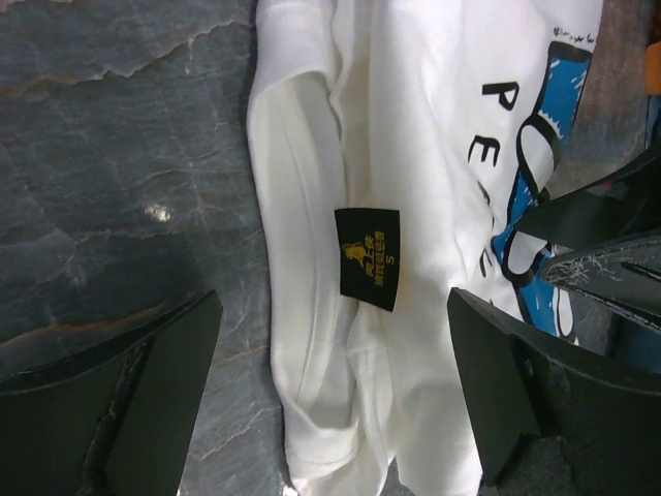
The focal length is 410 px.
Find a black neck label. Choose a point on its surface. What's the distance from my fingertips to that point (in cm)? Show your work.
Where the fingertips would meet: pixel (331, 300), depth ≈ 14.9 cm
Black neck label: pixel (368, 231), depth ≈ 16.2 cm
Forward = object depth - fingertip depth = 16.2 - 14.9 = 1.3 cm
Right of the fingertips ≈ 1.4 cm
Down from the fingertips ≈ -2.6 cm
Total distance = √(forward² + right² + down²) = √(1.3² + 1.4² + (-2.6)²) = 3.2 cm
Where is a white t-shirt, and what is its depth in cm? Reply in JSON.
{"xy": [426, 109], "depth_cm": 14.3}
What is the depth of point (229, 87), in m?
0.14
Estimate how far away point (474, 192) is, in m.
0.20
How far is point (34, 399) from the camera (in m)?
0.06
